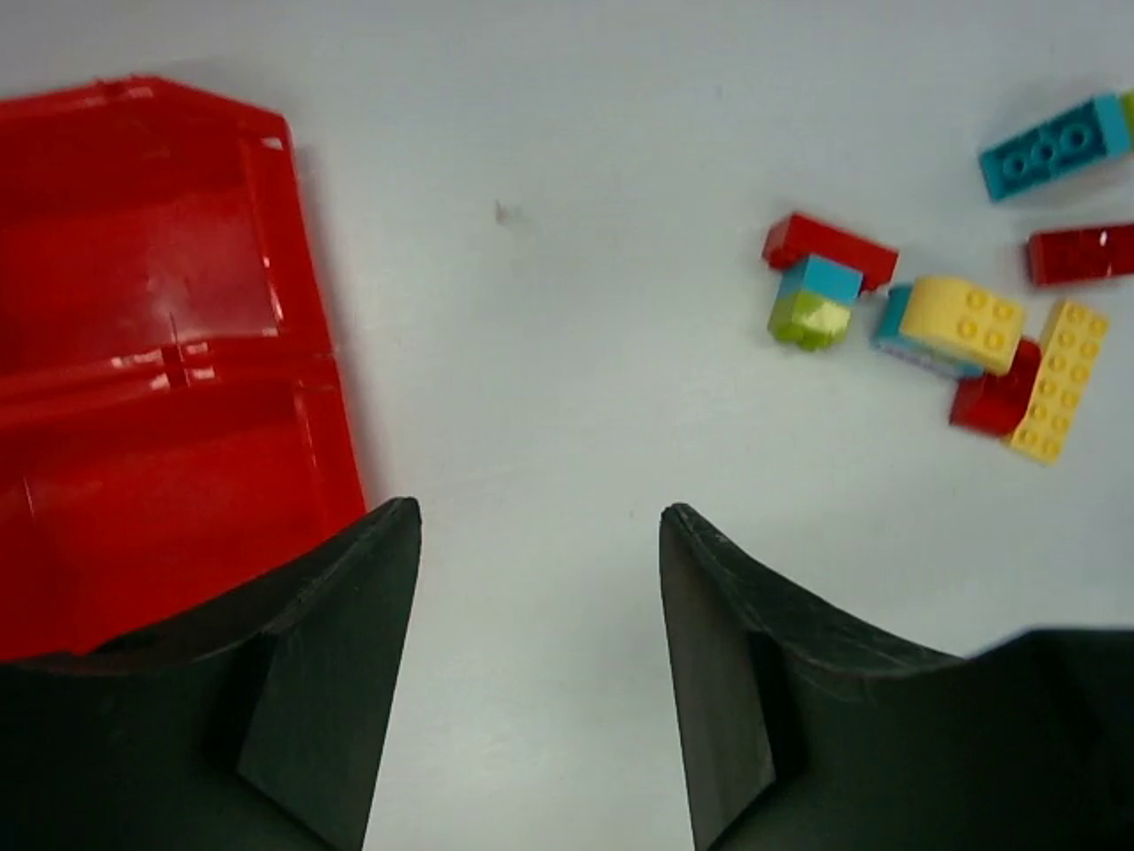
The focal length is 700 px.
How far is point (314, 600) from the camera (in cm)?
9.0
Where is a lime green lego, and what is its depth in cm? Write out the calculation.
Location: (808, 320)
Edge pixels: (772, 309), (845, 333)
Apparent size = sqrt((845 - 772)^2 + (333 - 309)^2) = 77 px
Physical size ≈ 4.0 cm
Distance from the camera = focal length * physical size / apparent size = 700 * 4.0 / 77 = 36.4 cm
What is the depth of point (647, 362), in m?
0.38
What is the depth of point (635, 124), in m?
0.38
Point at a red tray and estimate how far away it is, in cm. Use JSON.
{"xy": [179, 460], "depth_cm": 35.0}
